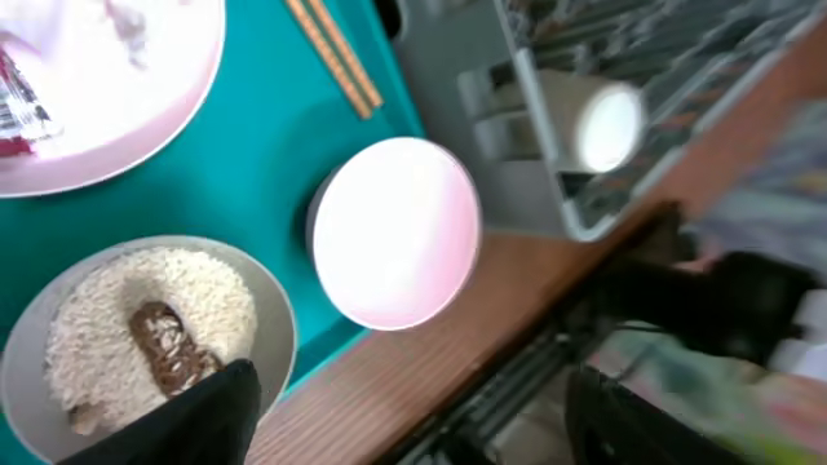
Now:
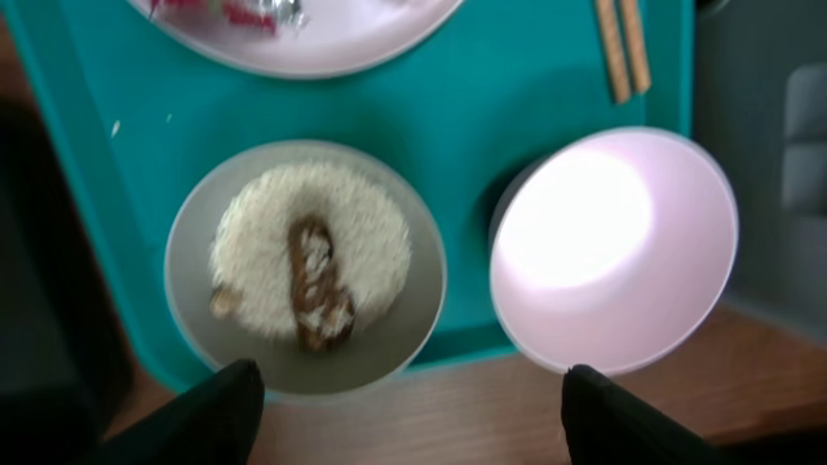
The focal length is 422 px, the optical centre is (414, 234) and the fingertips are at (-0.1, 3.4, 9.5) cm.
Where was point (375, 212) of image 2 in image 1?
[205, 275]
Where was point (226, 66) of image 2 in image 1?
out of view
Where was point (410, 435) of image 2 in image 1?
[316, 440]
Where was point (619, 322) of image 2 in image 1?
[430, 275]
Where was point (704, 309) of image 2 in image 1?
[474, 245]
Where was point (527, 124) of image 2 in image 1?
[304, 155]
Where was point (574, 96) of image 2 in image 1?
[331, 123]
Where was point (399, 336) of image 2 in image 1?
[270, 366]
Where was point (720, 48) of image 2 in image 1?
[415, 65]
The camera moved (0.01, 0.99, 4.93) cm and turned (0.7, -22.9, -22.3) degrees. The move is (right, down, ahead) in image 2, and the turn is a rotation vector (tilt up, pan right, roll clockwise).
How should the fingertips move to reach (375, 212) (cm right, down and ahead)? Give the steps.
Match in image 1: (205, 275)
Lens distortion: small
Without the rotation = (205, 275) rotated by (-0.7, 22.9, 22.3) degrees = (384, 232)
Disparity in y = 232 - 212 = 20 px
Pixels from centre = 232 - 234 = -2 px
Depth = (focal length * move down - pixels from centre * move ahead) / disparity = (422 * 0.99 - (-2) * 4.93) / 20 = (417.78 - (-9.86)) / 20 = 427.64 / 20 = 21.4 cm
Right of the camera = (x - centre x) * depth / focal length = (375 - 414) * 21.4 / 422 = -2.0 cm
Down from the camera = (y - centre y) * depth / focal length = (212 - 234) * 21.4 / 422 = -1.1 cm
From the fingertips = (right, down, depth) - fingertips = (-2.0, -1.1, 21.4) - (-0.1, 3.4, 9.5) = (-1.9, -4.5, 11.9) cm
Between the fingers? no
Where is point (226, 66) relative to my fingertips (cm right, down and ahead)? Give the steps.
Match in image 1: out of view, so can't triangulate
Depth by eye: about 19.9 cm
Right of the camera: about -9.0 cm
Down from the camera: about -8.0 cm
From the fingertips = (right, down, depth) - fingertips = (-9.0, -8.0, 19.9) - (-0.1, 3.4, 9.5) = (-8.9, -11.4, 10.4) cm
Between the fingers? no
